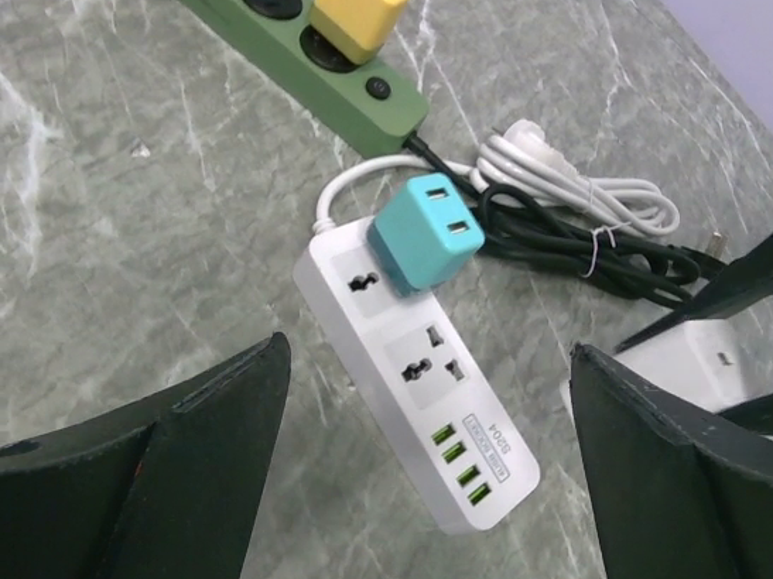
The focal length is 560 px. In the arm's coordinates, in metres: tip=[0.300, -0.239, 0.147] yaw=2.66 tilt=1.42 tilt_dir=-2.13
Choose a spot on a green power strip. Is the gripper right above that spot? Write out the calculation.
Green power strip: at (369, 103)
Where the gripper would land: (308, 454)
Error right in the picture ≈ -0.001 m
Error up in the picture ≈ 0.191 m
Picture right, in the arm's axes = (cos(yaw), sin(yaw)) = (cos(2.66), sin(2.66)) = (-0.886, 0.463)
Picture up, in the arm's axes = (-sin(yaw), cos(yaw)) = (-0.463, -0.886)
Move = error right * picture right + error up * picture up = -0.001 * (-0.886, 0.463) + 0.191 * (-0.463, -0.886) = (-0.088, -0.170) m
New position = tip + move = (0.300, -0.239) + (-0.088, -0.170) = (0.212, -0.409) m
Length of the move = sqrt((-0.088)^2 + (-0.170)^2) = 0.191 m
Lined up (within 0.02 m)? 0.191 >= 0.02, so no
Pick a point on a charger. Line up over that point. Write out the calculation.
Charger: at (426, 233)
Where the gripper would land: (308, 454)
Error right in the picture ≈ 0.020 m
Error up in the picture ≈ 0.078 m
Picture right, in the arm's axes = (cos(yaw), sin(yaw)) = (cos(2.66), sin(2.66)) = (-0.886, 0.463)
Picture up, in the arm's axes = (-sin(yaw), cos(yaw)) = (-0.463, -0.886)
Move = error right * picture right + error up * picture up = 0.020 * (-0.886, 0.463) + 0.078 * (-0.463, -0.886) = (-0.054, -0.060) m
New position = tip + move = (0.300, -0.239) + (-0.054, -0.060) = (0.246, -0.299) m
Length of the move = sqrt((-0.054)^2 + (-0.060)^2) = 0.081 m
Lined up to begin with (within 0.02 m)? 0.081 >= 0.02, so no
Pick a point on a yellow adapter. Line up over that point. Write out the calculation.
Yellow adapter: at (359, 2)
Where the gripper would land: (308, 454)
Error right in the picture ≈ -0.023 m, after correcting for the viewing angle (in raw pixels, the point is right of the landing spot)
Error up in the picture ≈ 0.217 m
Picture right, in the arm's axes = (cos(yaw), sin(yaw)) = (cos(2.66), sin(2.66)) = (-0.886, 0.463)
Picture up, in the arm's axes = (-sin(yaw), cos(yaw)) = (-0.463, -0.886)
Move = error right * picture right + error up * picture up = -0.023 * (-0.886, 0.463) + 0.217 * (-0.463, -0.886) = (-0.080, -0.203) m
New position = tip + move = (0.300, -0.239) + (-0.080, -0.203) = (0.220, -0.442) m
Length of the move = sqrt((-0.080)^2 + (-0.203)^2) = 0.218 m
Lined up to begin with (within 0.02 m)? 0.218 >= 0.02, so no
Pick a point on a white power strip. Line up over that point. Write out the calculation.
White power strip: at (472, 468)
Where the gripper would land: (308, 454)
Error right in the picture ≈ 0.069 m
Error up in the picture ≈ -0.005 m
Picture right, in the arm's axes = (cos(yaw), sin(yaw)) = (cos(2.66), sin(2.66)) = (-0.886, 0.463)
Picture up, in the arm's axes = (-sin(yaw), cos(yaw)) = (-0.463, -0.886)
Move = error right * picture right + error up * picture up = 0.069 * (-0.886, 0.463) + (-0.005) * (-0.463, -0.886) = (-0.059, 0.036) m
New position = tip + move = (0.300, -0.239) + (-0.059, 0.036) = (0.241, -0.203) m
Length of the move = sqrt((-0.059)^2 + 0.036^2) = 0.069 m
Lined up to begin with (within 0.02 m)? 0.069 >= 0.02, so no
